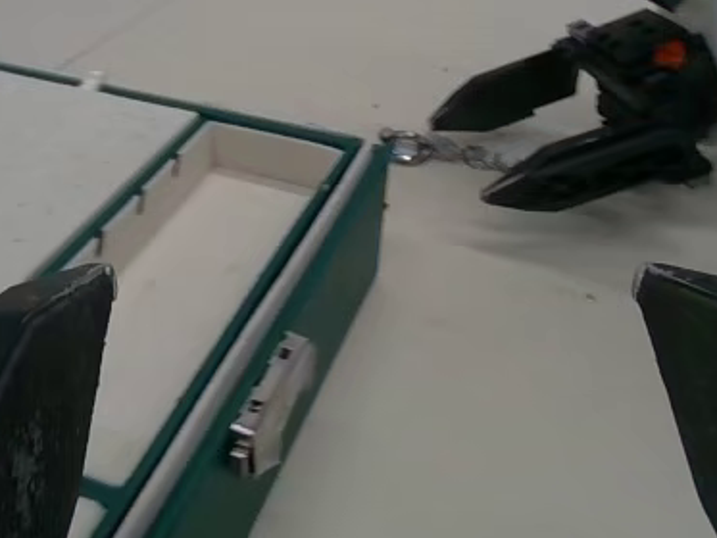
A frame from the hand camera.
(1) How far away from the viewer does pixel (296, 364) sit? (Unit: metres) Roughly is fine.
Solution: It's about 0.20m away.
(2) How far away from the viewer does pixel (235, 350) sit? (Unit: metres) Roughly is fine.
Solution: Estimated at 0.19m.
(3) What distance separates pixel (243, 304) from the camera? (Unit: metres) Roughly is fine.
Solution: Depth: 0.20m.
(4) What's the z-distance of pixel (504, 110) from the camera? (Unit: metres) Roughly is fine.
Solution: I'd estimate 0.36m.
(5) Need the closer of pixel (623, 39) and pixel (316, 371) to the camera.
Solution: It's pixel (316, 371).
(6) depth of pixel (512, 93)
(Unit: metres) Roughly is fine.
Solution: The depth is 0.36m.
